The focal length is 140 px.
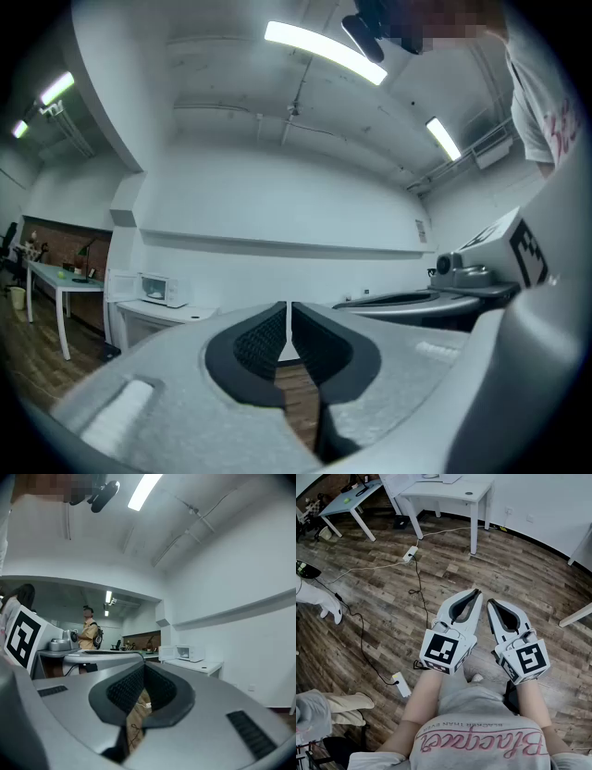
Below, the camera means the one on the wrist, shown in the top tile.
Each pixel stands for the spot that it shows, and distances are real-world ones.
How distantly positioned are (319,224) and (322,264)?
52.3cm

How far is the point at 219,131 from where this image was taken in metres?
1.724

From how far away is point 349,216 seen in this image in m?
1.983

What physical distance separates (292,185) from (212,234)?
116.8cm

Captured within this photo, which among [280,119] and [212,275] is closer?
[212,275]

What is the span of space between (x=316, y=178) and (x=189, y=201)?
1740 mm

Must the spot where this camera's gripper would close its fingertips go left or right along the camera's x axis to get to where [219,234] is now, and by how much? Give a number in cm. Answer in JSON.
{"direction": "left", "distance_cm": 78.1}

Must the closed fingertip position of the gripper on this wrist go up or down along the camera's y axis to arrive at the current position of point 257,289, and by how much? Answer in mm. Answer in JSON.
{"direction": "down", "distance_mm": 572}

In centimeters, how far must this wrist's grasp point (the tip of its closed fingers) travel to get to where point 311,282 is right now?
166.5

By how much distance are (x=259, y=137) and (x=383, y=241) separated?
2.567 m

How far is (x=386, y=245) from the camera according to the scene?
81.77 inches

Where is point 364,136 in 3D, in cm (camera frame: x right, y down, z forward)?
(123.0, -169.8, 199.0)

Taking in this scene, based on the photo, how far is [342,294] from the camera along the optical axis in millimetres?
1738

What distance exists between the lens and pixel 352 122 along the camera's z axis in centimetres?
176.0

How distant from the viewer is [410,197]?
2886 millimetres

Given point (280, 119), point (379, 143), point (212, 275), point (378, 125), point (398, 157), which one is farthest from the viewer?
point (398, 157)

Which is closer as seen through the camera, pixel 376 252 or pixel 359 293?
pixel 359 293

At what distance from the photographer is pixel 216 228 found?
1.378 metres

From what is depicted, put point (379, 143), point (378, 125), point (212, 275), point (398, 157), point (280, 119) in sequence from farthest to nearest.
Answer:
point (398, 157)
point (379, 143)
point (378, 125)
point (280, 119)
point (212, 275)

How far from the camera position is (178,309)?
2.895 feet

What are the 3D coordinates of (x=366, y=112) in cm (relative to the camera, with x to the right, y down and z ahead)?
(111.7, -185.1, 157.7)

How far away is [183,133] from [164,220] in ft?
4.858

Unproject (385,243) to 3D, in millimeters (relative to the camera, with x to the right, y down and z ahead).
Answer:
(1531, 166, 2080)

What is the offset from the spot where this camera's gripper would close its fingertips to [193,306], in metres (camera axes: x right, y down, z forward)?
(-0.960, 0.640, 0.959)

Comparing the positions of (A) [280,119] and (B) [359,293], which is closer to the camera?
(A) [280,119]

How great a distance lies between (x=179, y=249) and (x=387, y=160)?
3.528 m

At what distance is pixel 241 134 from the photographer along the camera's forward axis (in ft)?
6.022
